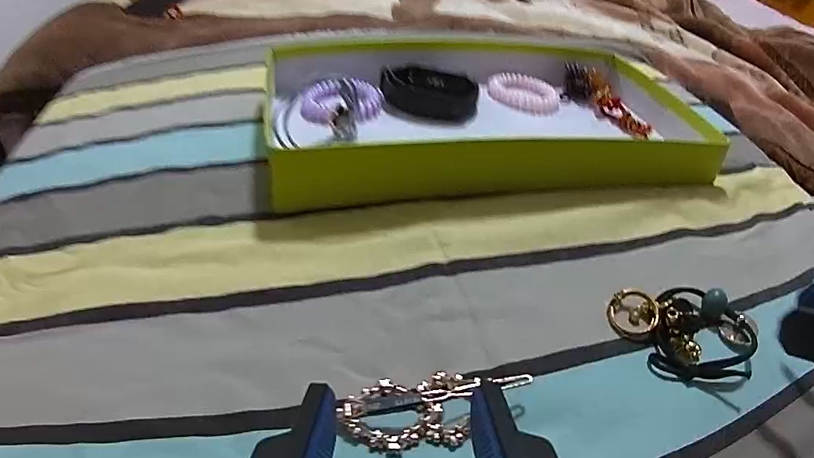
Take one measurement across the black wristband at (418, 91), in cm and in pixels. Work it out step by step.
Actual span ~ 6.2 cm
Endpoints: (380, 83), (477, 104)
Span in pixels = sqrt((477 - 380)**2 + (104 - 83)**2) = 99 px
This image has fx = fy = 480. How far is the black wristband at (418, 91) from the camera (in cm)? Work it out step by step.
Depth = focal length * actual span / span in pixels = 480 * 6.2 / 99 = 30.1 cm
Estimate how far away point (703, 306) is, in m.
0.184
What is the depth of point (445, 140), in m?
0.206
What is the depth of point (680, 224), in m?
0.231
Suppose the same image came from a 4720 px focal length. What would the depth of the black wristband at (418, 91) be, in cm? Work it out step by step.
Depth = focal length * actual span / span in pixels = 4720 * 6.2 / 99 = 295.6 cm
